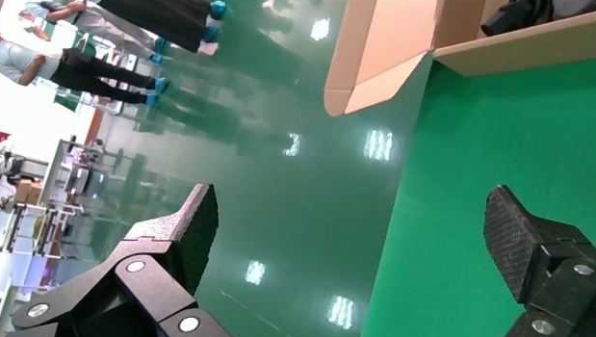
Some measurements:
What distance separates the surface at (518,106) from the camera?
34.4 cm.
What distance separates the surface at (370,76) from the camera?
52.0 cm.
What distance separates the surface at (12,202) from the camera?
643.7 cm.
